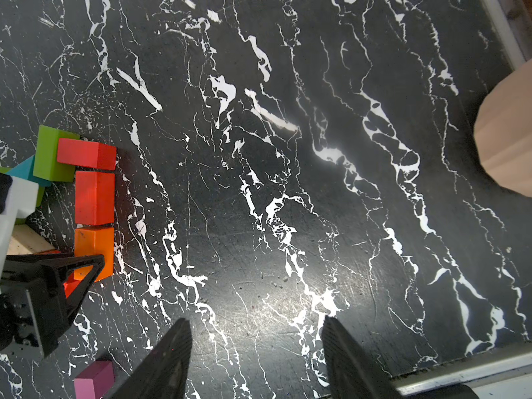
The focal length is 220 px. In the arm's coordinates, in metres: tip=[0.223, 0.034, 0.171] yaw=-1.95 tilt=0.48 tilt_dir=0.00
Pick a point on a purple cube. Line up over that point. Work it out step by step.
Purple cube: pixel (95, 380)
Where the gripper would land: (287, 247)
Offset right in the image ≈ -0.233 m
Offset up in the image ≈ -0.161 m
Image right, in the arm's axes = (cos(yaw), sin(yaw)) = (cos(-1.95), sin(-1.95)) = (-0.370, -0.929)
Image up, in the arm's axes = (-sin(yaw), cos(yaw)) = (0.929, -0.370)
Move = offset right · image right + offset up · image up = -0.233 · (-0.370, -0.929) + (-0.161) · (0.929, -0.370) = (-0.063, 0.276) m
Target = tip + move = (0.223, 0.034) + (-0.063, 0.276) = (0.160, 0.310) m
Length of the move = √((-0.063)² + 0.276²) = 0.283 m
Already lined up (within 0.02 m)? 0.283 ≥ 0.02, so no
